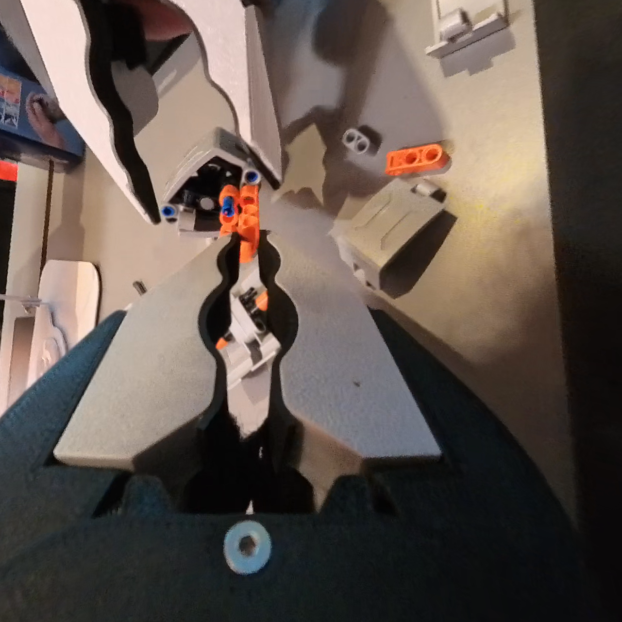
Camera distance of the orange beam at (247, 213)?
Approximately 14.1 cm
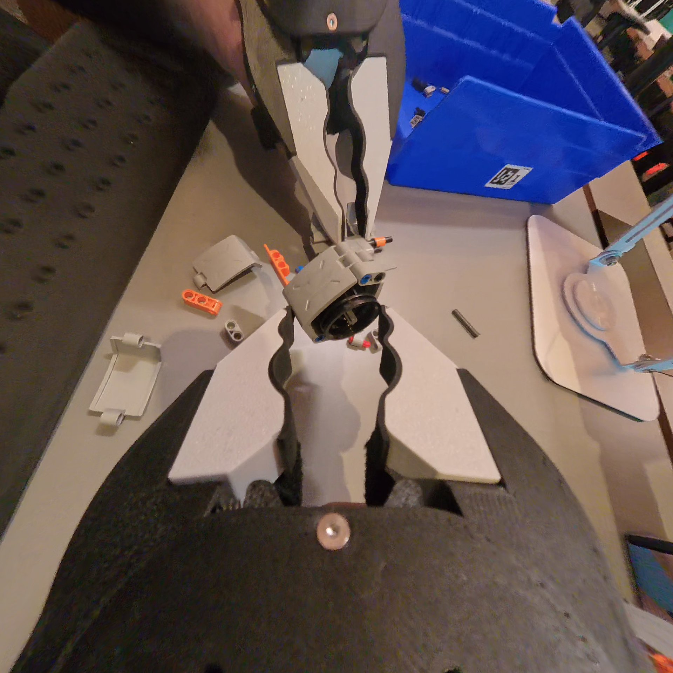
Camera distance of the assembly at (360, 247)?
Approximately 13.8 cm
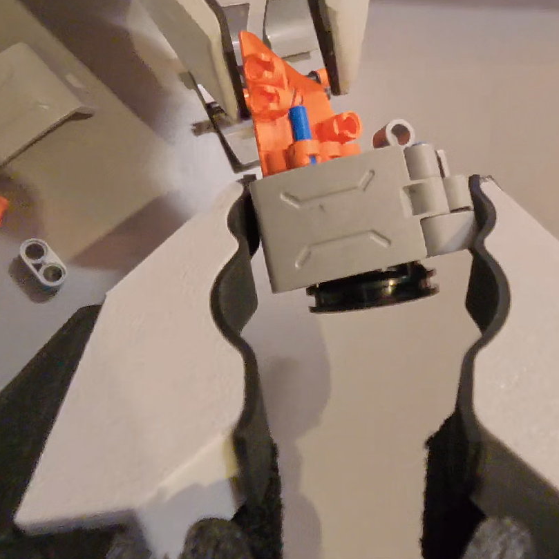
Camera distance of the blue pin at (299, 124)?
Approximately 13.0 cm
